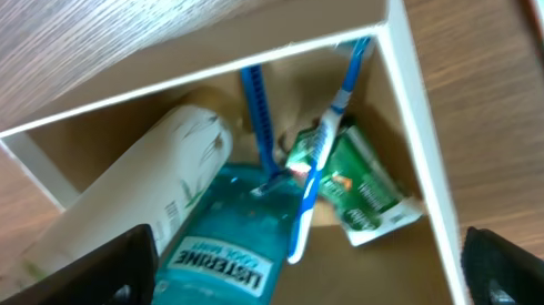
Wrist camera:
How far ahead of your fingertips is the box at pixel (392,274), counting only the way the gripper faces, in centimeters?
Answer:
10.3 cm.
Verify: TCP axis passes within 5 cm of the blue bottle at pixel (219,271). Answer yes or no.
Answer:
No.
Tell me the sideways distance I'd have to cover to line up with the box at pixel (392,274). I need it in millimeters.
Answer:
49 mm right.
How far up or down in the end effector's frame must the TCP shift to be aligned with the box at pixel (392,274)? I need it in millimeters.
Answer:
130 mm down.
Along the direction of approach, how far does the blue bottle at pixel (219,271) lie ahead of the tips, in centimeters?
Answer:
7.7 cm.
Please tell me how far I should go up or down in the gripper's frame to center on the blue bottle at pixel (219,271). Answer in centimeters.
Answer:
9.8 cm down.
